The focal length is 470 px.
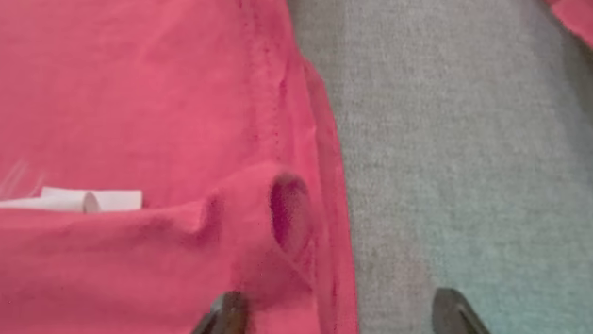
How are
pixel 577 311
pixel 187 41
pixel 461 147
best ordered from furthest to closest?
pixel 187 41 > pixel 461 147 > pixel 577 311

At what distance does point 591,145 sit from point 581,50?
0.05m

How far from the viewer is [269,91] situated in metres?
0.13

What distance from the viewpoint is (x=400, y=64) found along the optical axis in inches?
6.12

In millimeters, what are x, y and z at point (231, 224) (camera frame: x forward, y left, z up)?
(106, 15, -13)

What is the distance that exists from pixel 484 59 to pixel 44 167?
0.441ft

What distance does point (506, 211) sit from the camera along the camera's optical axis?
0.12 meters

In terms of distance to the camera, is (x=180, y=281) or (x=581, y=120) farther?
(x=581, y=120)

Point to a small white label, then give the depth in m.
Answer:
(90,198), 0.117 m

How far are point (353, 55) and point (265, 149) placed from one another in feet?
0.18

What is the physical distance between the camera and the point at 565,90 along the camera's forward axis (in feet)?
0.48

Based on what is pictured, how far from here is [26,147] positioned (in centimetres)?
13.1

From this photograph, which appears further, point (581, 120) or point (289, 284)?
point (581, 120)

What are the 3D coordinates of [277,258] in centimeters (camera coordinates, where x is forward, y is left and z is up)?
(9.9, 0.4, -2.0)

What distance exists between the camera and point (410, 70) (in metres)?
0.15

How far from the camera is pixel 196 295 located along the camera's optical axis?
10.2 centimetres

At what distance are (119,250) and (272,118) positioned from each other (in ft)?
0.16

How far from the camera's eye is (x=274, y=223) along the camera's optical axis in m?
0.11
